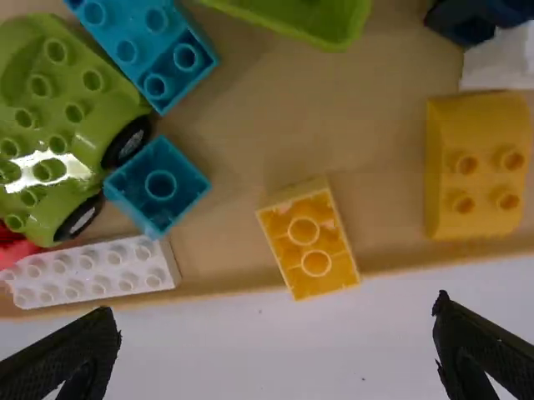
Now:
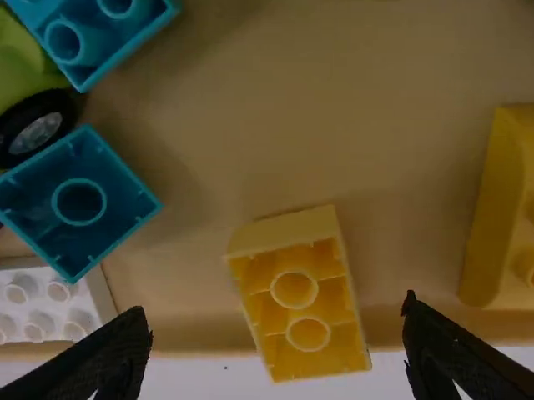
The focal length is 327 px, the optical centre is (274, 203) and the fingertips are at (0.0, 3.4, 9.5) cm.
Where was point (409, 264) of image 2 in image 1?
[384, 211]
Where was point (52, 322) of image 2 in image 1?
[137, 277]
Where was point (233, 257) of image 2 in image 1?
[262, 211]
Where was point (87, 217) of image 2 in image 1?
[166, 194]
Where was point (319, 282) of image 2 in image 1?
[320, 225]
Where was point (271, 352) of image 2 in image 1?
[292, 277]
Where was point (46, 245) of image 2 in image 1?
[144, 211]
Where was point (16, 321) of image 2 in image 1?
[113, 279]
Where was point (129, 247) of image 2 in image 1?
[187, 219]
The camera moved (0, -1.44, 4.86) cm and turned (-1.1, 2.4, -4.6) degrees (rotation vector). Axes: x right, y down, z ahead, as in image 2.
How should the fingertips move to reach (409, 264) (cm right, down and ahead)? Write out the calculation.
Match in image 1: (384, 211)
Lens distortion: small
With the camera's turn undone = (384, 211) rotated by (1.1, -2.4, 4.6) degrees = (368, 213)
Shift in y = 213 - 264 = -51 px
Pixels from centre = 213 - 203 = 10 px
Depth = (focal length * move down - pixels from centre * move ahead) / shift = (327 * (-1.44) - 10 * 4.86) / (-51) = (-470.88 - 48.6) / (-51) = -519.48 / (-51) = 10.2 cm
Right of the camera = (x - centre x) * depth / focal length = (409 - 274) * 10.2 / 327 = 4.2 cm
Down from the camera = (y - centre y) * depth / focal length = (264 - 203) * 10.2 / 327 = 1.9 cm
Offset = (right, down, depth) - fingertips = (4.2, 1.9, 10.2) - (0.0, 3.4, 9.5) = (4.2, -1.5, 0.7) cm
Between the fingers? maybe
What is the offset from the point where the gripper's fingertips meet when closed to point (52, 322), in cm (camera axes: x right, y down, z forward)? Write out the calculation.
Match in image 1: (137, 277)
Lens distortion: small
With the camera's turn undone = (137, 277) rotated by (1.1, -2.4, 4.6) degrees = (116, 260)
Shift in x = 116 - 52 = 64 px
Pixels from centre = 116 - 274 = -158 px
Depth = (focal length * move right - pixels from centre * move ahead) / shift = (327 * 0 - (-158) * 4.86) / 64 = (0 - (-767.88)) / 64 = 767.88 / 64 = 12.0 cm
Right of the camera = (x - centre x) * depth / focal length = (52 - 274) * 12.0 / 327 = -8.1 cm
Down from the camera = (y - centre y) * depth / focal length = (322 - 203) * 12.0 / 327 = 4.4 cm
Offset = (right, down, depth) - fingertips = (-8.1, 4.4, 12.0) - (0.0, 3.4, 9.5) = (-8.1, 1.0, 2.5) cm
Between the fingers? no
